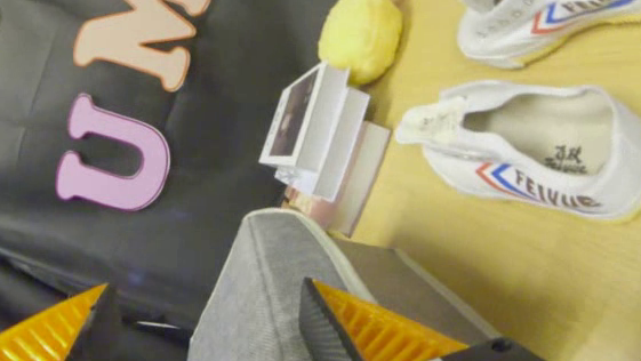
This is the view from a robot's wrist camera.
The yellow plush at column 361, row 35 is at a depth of 21.0 in.
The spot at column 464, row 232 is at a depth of 13.5 in.
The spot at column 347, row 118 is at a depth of 20.5 in.
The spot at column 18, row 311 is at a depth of 28.0 in.
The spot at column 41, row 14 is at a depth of 26.6 in.
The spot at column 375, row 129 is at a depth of 20.3 in.
